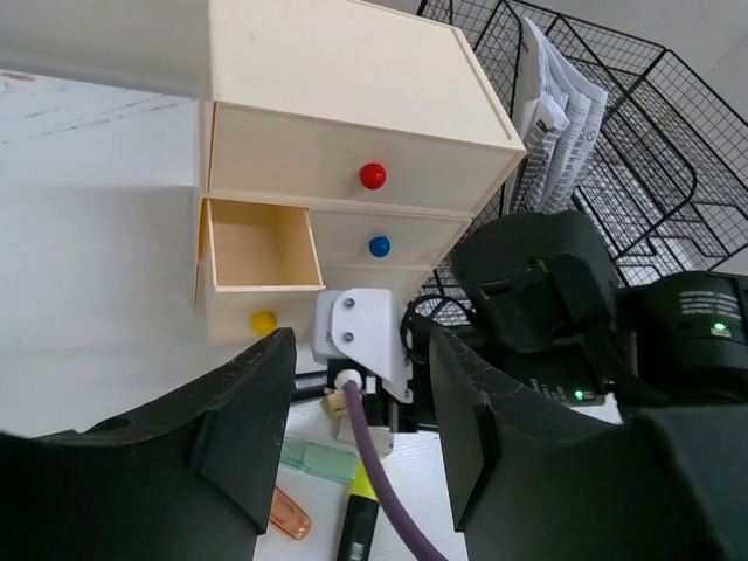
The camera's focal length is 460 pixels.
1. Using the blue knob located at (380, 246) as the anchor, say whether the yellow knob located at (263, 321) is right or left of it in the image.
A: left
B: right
A: left
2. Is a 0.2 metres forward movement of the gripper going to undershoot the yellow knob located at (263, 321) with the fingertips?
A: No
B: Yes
A: No
